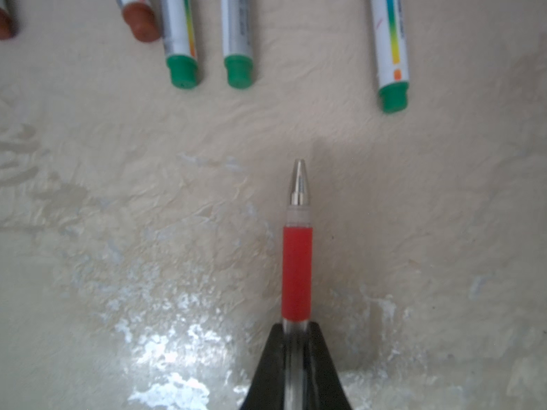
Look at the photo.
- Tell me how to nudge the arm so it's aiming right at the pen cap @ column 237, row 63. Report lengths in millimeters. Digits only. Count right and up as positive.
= -22, +93
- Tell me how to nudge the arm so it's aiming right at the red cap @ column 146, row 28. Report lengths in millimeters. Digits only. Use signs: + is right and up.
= -56, +104
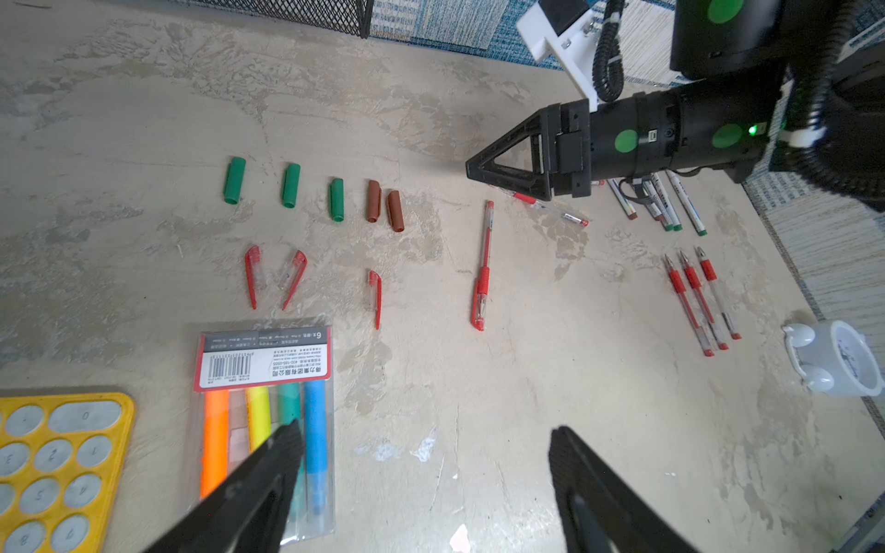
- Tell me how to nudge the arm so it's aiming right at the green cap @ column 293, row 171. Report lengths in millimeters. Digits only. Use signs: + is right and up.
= -131, +31
